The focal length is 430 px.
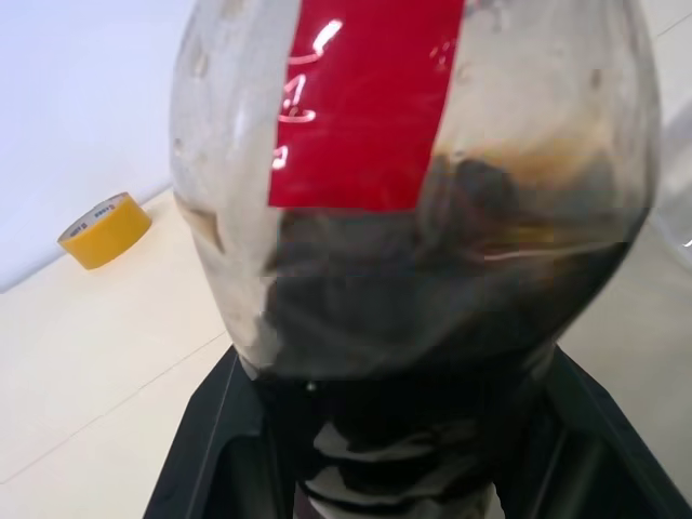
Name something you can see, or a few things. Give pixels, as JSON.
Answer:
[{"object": "drink", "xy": [444, 313]}, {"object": "bottle", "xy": [433, 216]}]

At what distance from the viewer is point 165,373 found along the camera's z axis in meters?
0.234

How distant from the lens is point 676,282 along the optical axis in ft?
0.460

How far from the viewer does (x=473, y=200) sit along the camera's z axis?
76 millimetres

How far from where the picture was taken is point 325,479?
0.066 metres

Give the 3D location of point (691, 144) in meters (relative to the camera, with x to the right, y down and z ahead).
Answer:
(0.140, -0.048, 0.171)

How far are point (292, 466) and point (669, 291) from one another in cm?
13.8

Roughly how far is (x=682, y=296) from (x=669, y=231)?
3.1cm

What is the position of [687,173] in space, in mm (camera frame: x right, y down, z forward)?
(136, -35, 168)

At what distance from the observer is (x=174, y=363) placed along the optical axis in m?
0.237

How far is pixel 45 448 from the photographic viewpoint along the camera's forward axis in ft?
0.762

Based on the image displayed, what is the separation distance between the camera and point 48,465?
0.721ft

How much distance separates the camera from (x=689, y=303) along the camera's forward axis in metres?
0.133
